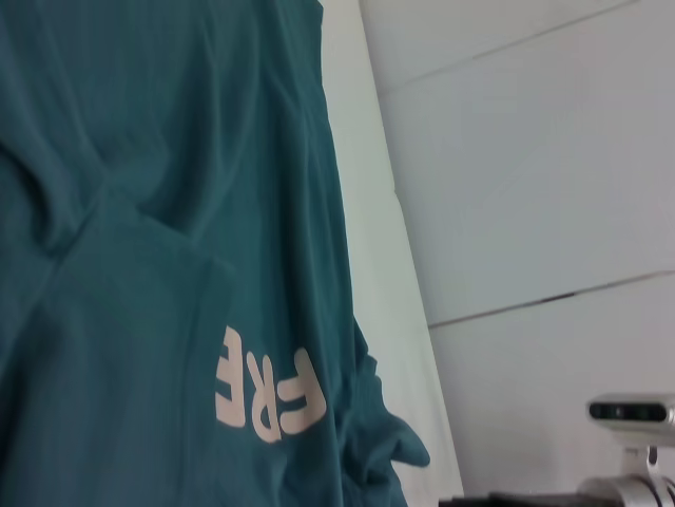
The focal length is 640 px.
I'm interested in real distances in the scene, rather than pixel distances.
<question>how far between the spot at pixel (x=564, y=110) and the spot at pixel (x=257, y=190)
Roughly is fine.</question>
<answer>It's about 0.65m.</answer>
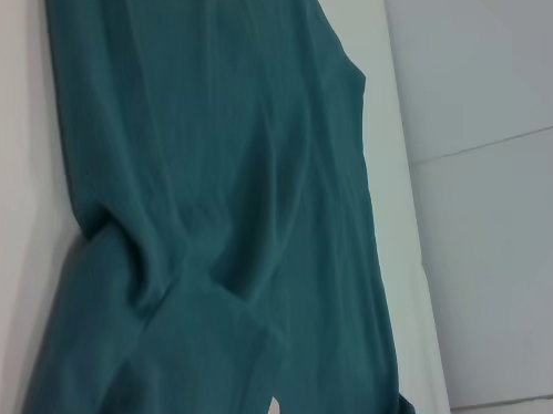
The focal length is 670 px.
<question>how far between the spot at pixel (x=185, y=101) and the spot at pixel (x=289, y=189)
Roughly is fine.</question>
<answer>It's about 0.12m.</answer>
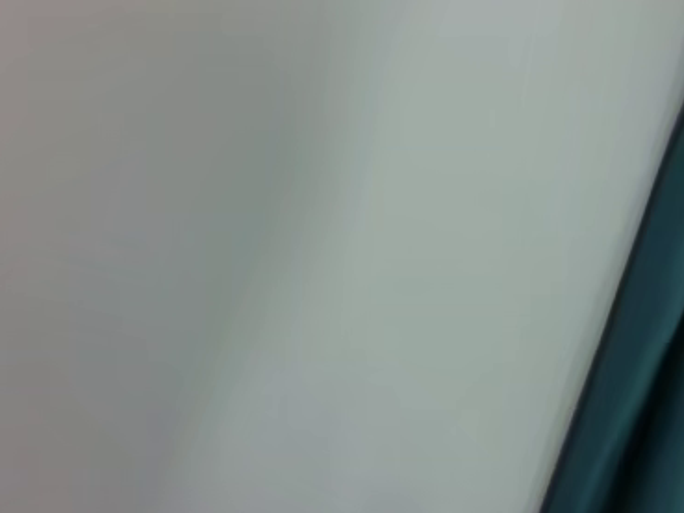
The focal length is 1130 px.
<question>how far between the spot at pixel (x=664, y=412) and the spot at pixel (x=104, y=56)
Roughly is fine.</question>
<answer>It's about 0.17m.</answer>
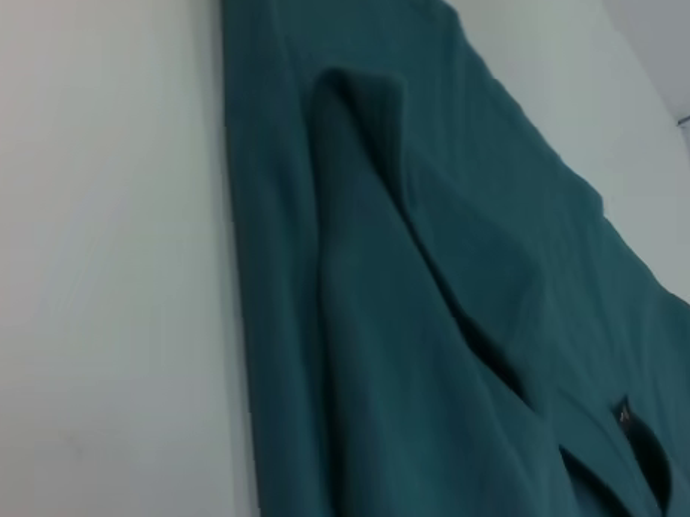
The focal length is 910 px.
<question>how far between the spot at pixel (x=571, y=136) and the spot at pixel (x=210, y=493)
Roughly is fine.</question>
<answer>It's about 0.50m.</answer>
